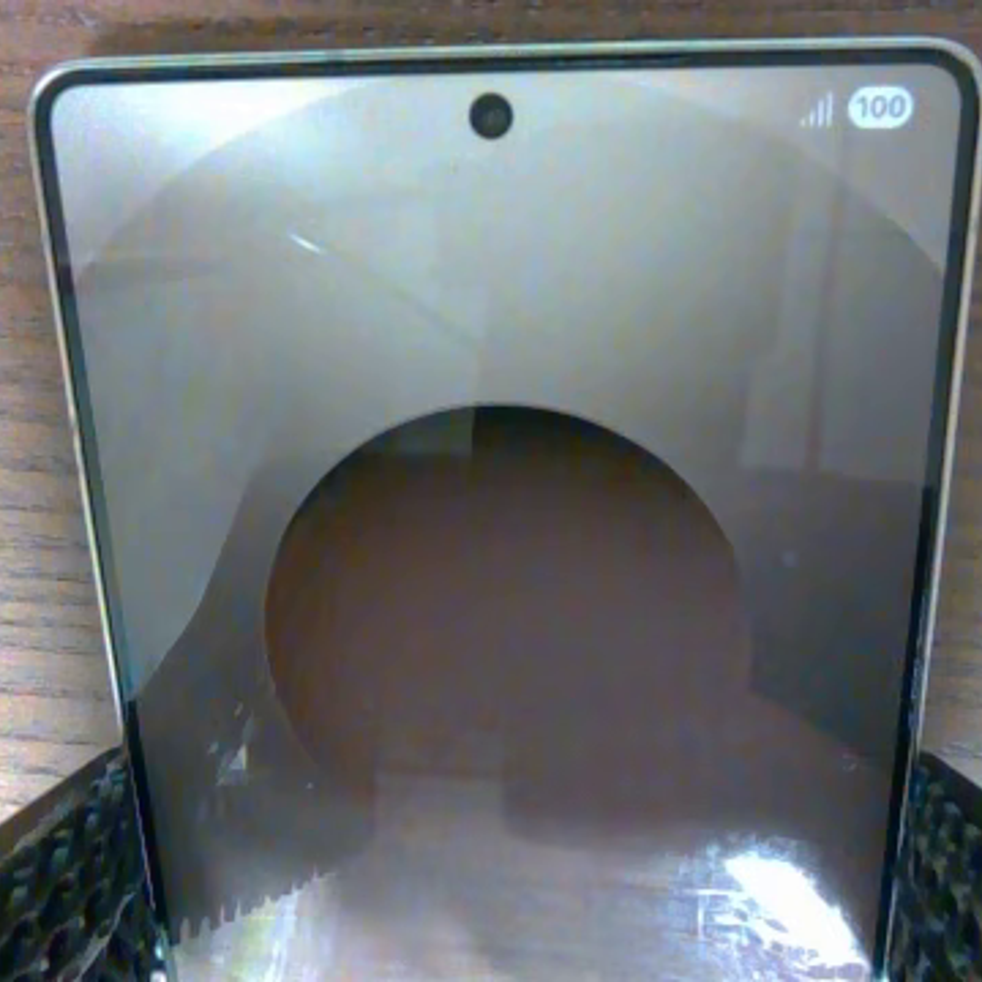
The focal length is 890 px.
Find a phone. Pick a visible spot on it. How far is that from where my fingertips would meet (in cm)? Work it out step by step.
Where the fingertips would meet: pixel (534, 806), depth ≈ 9.5 cm
Phone: pixel (516, 301), depth ≈ 7.8 cm
Forward = object depth − fingertip depth = 7.8 − 9.5 = -1.7 cm
Right of the fingertips ≈ -0.1 cm
Down from the fingertips ≈ -5.0 cm
Straight-line distance = √(forward² + right² + down²) = √((-1.7)² + (-0.1)² + (-5.0)²) = 5.3 cm
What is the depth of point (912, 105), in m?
0.074
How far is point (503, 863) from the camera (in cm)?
9.3
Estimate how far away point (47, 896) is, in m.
0.078
